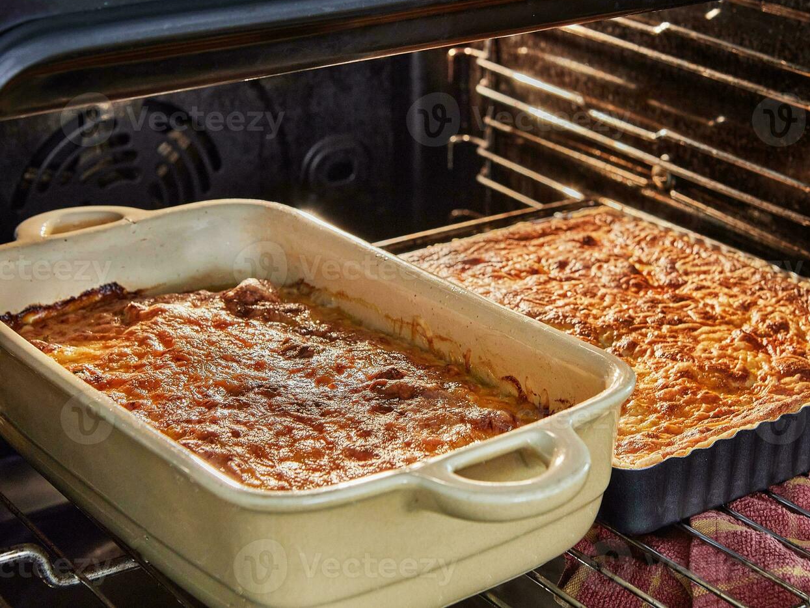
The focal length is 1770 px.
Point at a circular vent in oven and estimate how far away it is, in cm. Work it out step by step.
Location: (120, 161)
Edge pixels: (20, 178), (215, 147)
Size in pixels = sqrt((215 - 20)^2 + (178 - 147)^2) = 197 px
Physical size: about 14.4 cm
Distance = focal length * physical size / size in pixels = 1770 * 14.4 / 197 = 129.4 cm
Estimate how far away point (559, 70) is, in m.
1.42
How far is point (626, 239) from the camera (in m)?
1.32
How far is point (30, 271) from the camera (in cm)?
110.5
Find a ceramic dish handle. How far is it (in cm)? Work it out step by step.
Location: (512, 493)
Edge pixels: (435, 495), (590, 459)
Size in pixels = sqrt((590 - 435)^2 + (495 - 459)^2) = 159 px
Physical size: about 7.8 cm
Distance = focal length * physical size / size in pixels = 1770 * 7.8 / 159 = 86.8 cm
